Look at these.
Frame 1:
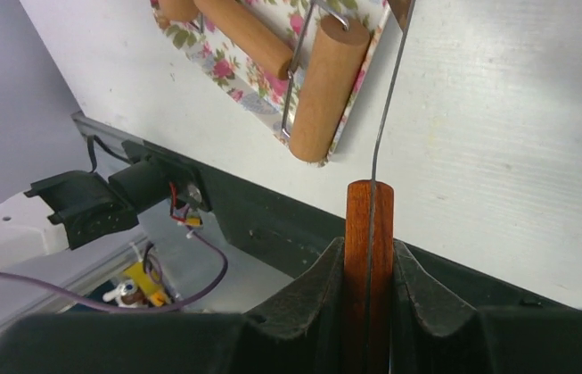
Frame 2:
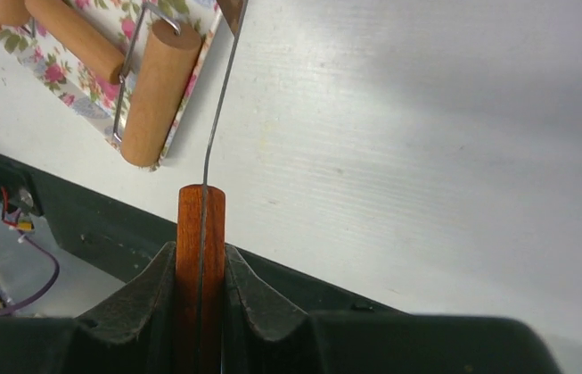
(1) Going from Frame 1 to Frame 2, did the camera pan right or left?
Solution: right
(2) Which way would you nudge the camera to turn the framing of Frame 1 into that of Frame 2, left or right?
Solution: right
